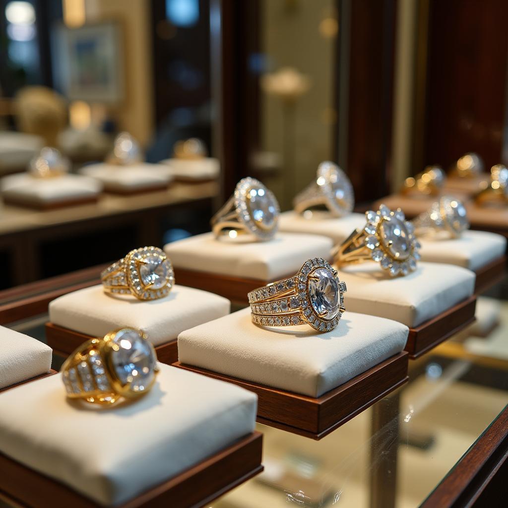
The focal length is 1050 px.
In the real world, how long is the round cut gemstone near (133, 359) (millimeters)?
15 mm.
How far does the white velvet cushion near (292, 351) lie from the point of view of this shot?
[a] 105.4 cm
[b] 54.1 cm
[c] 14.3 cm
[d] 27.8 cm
[d]
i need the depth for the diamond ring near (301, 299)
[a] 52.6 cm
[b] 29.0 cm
[b]
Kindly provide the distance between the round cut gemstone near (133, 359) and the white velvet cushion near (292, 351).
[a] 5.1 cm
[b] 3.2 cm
[a]
